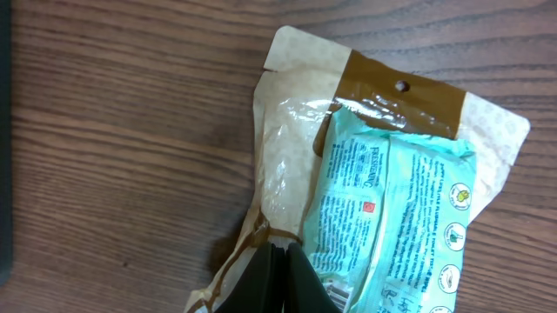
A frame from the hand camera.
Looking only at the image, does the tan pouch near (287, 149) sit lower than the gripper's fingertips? no
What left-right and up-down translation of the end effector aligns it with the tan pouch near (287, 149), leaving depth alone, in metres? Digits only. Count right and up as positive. 0.005, 0.010
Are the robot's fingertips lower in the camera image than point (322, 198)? yes
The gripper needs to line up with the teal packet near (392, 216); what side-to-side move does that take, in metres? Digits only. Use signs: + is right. 0.054
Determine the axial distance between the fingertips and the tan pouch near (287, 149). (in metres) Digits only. 0.065
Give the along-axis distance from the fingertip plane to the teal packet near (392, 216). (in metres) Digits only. 0.036
